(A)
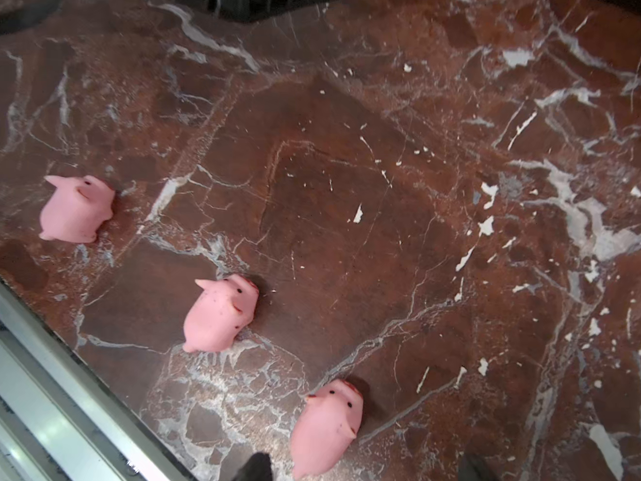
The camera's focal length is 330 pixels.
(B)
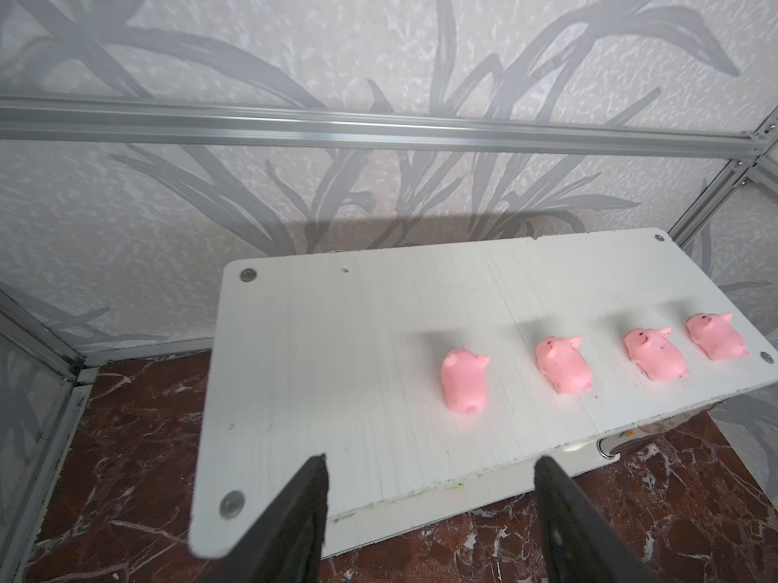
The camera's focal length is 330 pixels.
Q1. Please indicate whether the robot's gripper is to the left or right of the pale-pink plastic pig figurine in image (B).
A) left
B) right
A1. A

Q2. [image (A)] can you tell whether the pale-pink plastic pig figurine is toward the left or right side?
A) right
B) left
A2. B

